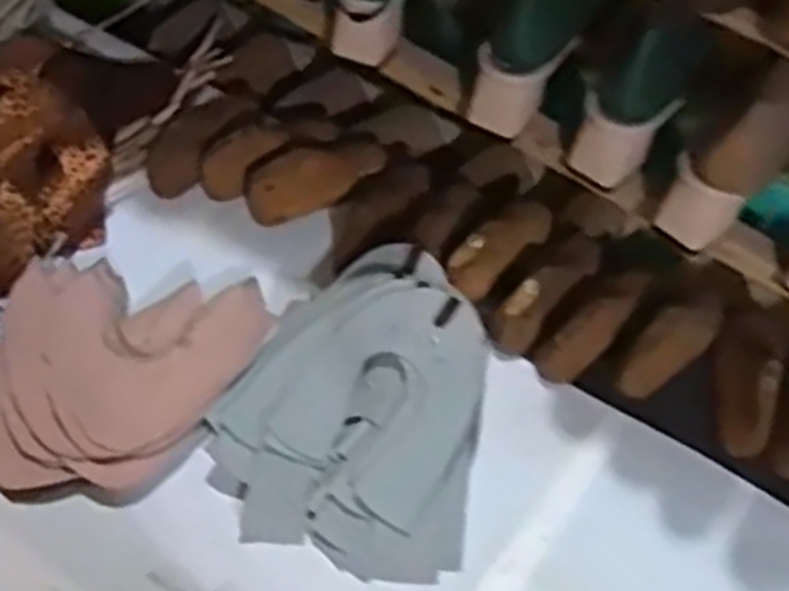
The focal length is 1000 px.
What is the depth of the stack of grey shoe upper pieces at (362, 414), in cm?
76.8
